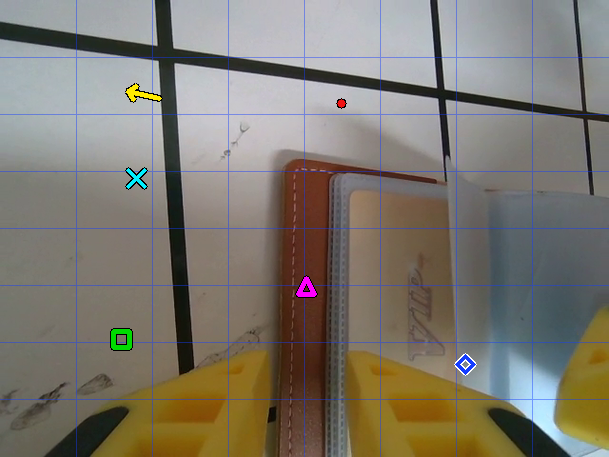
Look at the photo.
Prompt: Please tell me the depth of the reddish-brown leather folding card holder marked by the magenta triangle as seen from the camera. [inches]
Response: 4.1 in.

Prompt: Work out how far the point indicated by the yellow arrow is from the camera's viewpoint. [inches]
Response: 3.7 in.

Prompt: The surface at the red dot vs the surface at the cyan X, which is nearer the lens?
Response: The surface at the cyan X.

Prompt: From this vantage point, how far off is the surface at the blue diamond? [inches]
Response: 4.6 in.

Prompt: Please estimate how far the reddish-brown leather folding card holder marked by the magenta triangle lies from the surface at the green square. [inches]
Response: 1.9 in.

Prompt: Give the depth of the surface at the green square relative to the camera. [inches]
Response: 3.6 in.

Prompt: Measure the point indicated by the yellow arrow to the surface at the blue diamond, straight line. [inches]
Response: 4.9 in.

